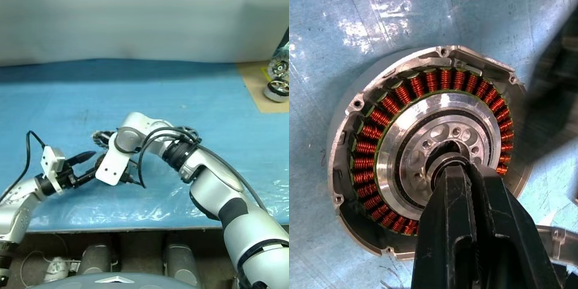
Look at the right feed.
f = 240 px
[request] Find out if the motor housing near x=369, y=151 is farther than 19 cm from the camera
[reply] No.
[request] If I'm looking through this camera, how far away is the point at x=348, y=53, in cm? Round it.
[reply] I'd say 10 cm.
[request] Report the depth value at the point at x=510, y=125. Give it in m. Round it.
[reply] It's 0.12 m away.
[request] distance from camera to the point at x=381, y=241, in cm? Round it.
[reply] Roughly 11 cm.
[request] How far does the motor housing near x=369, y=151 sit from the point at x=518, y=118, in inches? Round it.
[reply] About 3 in, straight-line.
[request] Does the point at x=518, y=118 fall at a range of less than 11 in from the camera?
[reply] Yes.
